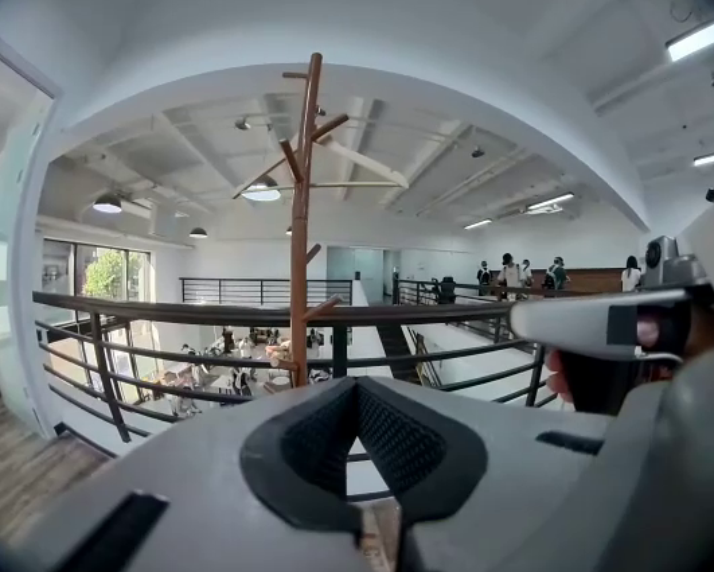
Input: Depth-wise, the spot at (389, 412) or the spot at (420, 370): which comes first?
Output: The spot at (389, 412) is nearer the lens.
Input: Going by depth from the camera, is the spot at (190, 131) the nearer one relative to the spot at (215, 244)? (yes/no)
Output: Yes.
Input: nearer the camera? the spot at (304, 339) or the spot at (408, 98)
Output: The spot at (304, 339) is nearer the lens.
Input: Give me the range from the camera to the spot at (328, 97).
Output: The camera is 2.29 m from the spot at (328, 97).
